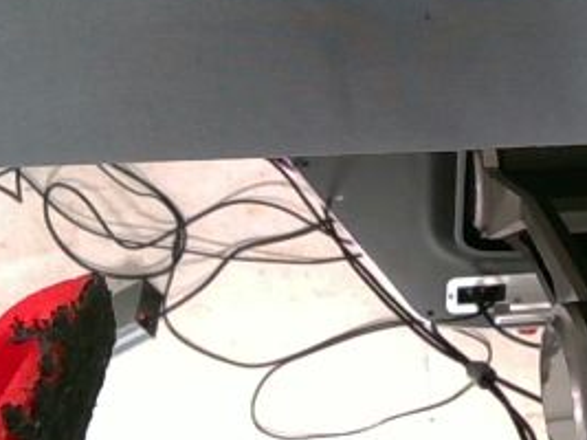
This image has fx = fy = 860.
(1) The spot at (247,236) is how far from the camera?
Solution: About 1.38 m.
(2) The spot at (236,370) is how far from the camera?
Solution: About 1.57 m.
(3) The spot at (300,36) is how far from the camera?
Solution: About 0.23 m.
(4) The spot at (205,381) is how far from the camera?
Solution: About 1.59 m.
